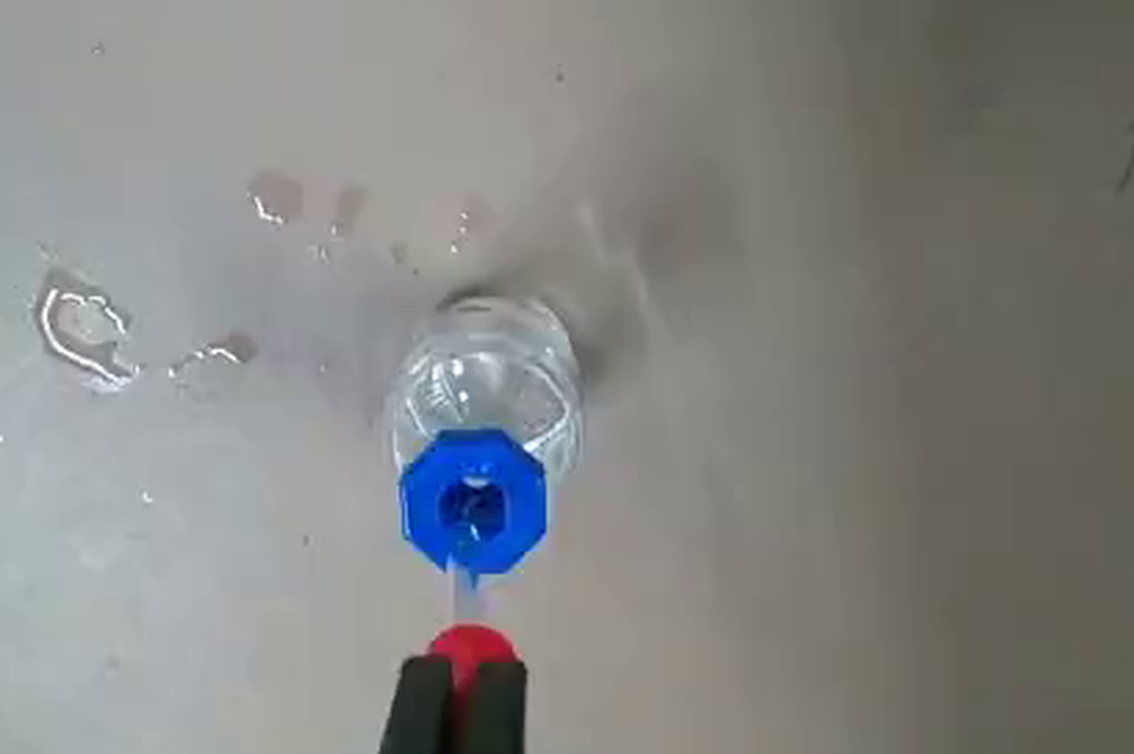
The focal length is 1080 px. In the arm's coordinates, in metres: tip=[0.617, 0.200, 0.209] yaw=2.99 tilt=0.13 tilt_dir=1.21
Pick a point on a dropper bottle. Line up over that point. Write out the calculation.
Dropper bottle: at (492, 392)
Spot straight below the gripper: (504, 464)
Gap right in the image ~ -0.005 m
Gap up in the image ~ 0.007 m
Image right, in the arm's axes = (cos(yaw), sin(yaw)) = (cos(2.99), sin(2.99)) = (-0.989, 0.151)
Image up, in the arm's axes = (-sin(yaw), cos(yaw)) = (-0.151, -0.989)
Move = gap right * image right + gap up * image up = -0.005 * (-0.989, 0.151) + 0.007 * (-0.151, -0.989) = (0.004, -0.008) m
Target = tip + move = (0.617, 0.200) + (0.004, -0.008) = (0.621, 0.192) m
Length of the move = sqrt(0.004**2 + (-0.008)**2) = 0.009 m
Already lined up (within 0.02 m)? 0.009 < 0.02, so yes
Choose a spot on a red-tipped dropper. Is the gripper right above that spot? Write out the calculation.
Red-tipped dropper: at (475, 647)
Spot straight below the gripper: (504, 464)
Gap right in the image ~ 0.001 m
Gap up in the image ~ 0.012 m, ignoring height (the point only appears below the landing spot because of the viewpoint)
Image right, in the arm's axes = (cos(yaw), sin(yaw)) = (cos(2.99), sin(2.99)) = (-0.989, 0.151)
Image up, in the arm's axes = (-sin(yaw), cos(yaw)) = (-0.151, -0.989)
Move = gap right * image right + gap up * image up = 0.001 * (-0.989, 0.151) + 0.012 * (-0.151, -0.989) = (-0.003, -0.012) m
Target = tip + move = (0.617, 0.200) + (-0.003, -0.012) = (0.614, 0.188) m
Length of the move = sqrt((-0.003)**2 + (-0.012)**2) = 0.012 m
Lined up (within 0.02 m)? 0.012 < 0.02, so yes
